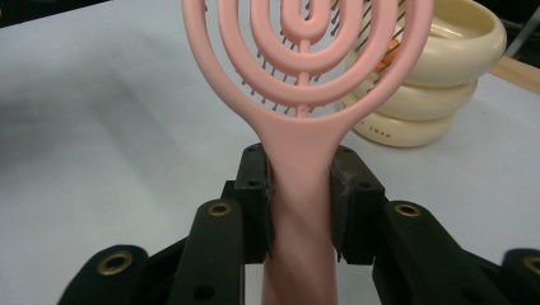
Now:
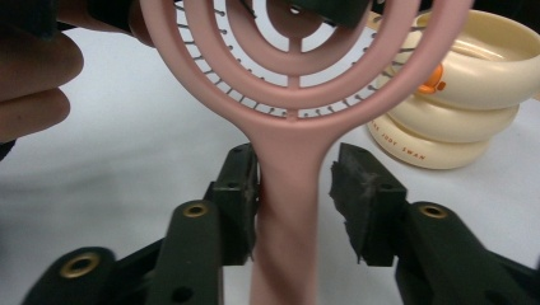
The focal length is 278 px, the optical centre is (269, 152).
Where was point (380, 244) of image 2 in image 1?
on the gripper
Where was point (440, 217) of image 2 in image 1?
on the gripper
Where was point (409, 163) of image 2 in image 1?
[377, 142]
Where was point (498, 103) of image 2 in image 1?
[457, 80]
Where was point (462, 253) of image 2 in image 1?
on the gripper
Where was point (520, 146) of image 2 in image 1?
[481, 123]
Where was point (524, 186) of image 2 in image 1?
[483, 160]
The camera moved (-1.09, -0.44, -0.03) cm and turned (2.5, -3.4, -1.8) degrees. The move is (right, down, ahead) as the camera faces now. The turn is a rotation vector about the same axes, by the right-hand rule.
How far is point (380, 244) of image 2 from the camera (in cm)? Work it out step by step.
Same point in image 1: it moves with the camera, so can't triangulate
Depth by eye: about 7.8 cm
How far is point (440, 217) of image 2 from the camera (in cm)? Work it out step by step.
Same point in image 1: it moves with the camera, so can't triangulate
Depth by eye: about 6.9 cm
